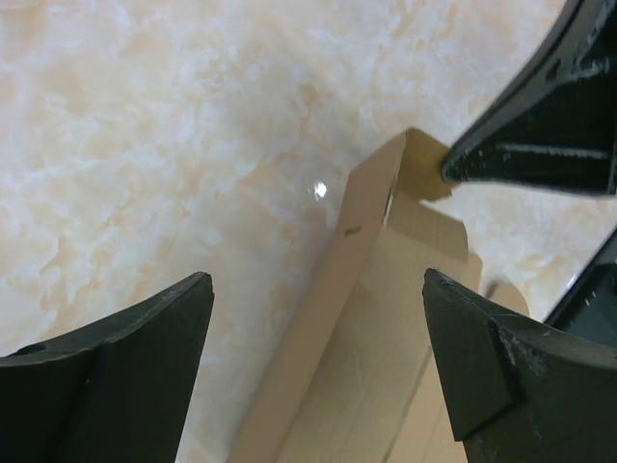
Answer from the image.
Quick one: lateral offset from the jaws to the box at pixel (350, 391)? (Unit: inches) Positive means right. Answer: 0.6
